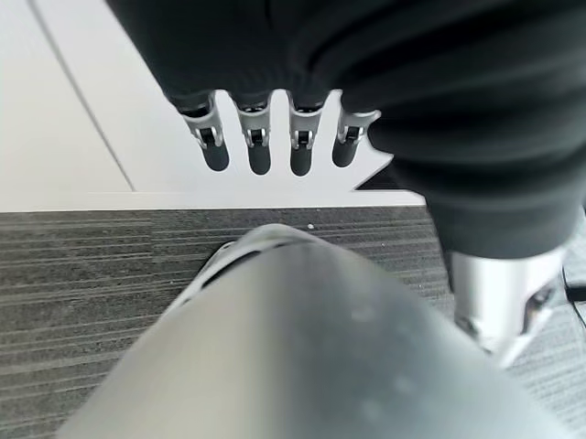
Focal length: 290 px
Along the camera's viewing axis, the surface at [298, 300] is 0.129 metres out.
Along the camera's viewing axis, the surface at [125, 105] is 0.299 metres out.
Along the camera's viewing axis, the surface at [263, 417] is 0.089 metres out.
Along the camera's viewing axis, the surface at [42, 67] is 0.240 metres out.
Along the camera's viewing axis, the surface at [95, 415] is 0.104 metres out.
Along the camera's viewing axis, the surface at [22, 144] is 0.350 metres out.
From where the picture was taken, the surface at [19, 50] is about 0.221 metres away.
